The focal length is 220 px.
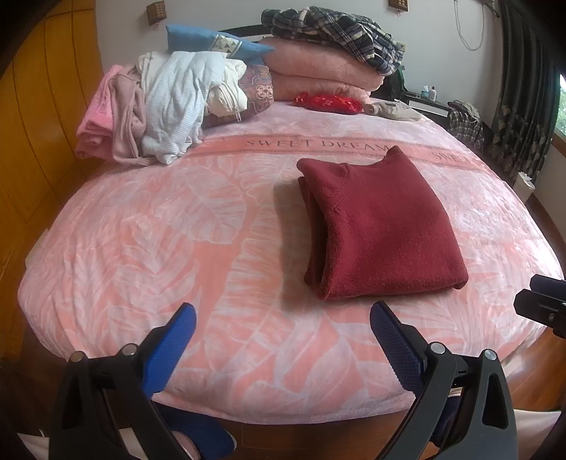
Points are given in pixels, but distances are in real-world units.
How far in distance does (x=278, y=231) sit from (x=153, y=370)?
0.960ft

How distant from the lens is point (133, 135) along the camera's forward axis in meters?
0.511

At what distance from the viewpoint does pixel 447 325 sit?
0.689 feet

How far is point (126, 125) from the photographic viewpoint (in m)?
0.474

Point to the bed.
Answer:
[142, 247]

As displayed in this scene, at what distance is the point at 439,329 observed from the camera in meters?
0.209

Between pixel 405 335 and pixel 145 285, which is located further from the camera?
pixel 145 285

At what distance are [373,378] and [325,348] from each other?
0.222 feet

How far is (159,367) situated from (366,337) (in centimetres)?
22.5

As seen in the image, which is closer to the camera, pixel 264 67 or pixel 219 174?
pixel 219 174

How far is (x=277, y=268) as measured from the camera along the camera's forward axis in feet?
0.983

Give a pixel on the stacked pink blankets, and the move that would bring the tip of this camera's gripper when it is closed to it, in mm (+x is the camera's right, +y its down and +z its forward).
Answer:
(318,70), offset (165, -796, 620)

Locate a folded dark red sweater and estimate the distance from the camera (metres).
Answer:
[381,226], 0.274 metres

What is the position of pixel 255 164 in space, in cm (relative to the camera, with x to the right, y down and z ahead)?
(-6.2, -17.9, 48.8)

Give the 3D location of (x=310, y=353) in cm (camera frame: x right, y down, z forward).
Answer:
(3.1, 12.5, 21.7)

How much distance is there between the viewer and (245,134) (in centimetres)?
62.5

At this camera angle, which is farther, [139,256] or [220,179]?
[220,179]

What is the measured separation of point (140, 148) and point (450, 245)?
0.830 meters

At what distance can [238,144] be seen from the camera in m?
0.573

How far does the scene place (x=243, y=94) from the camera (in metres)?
0.587

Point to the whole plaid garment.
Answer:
[336, 32]
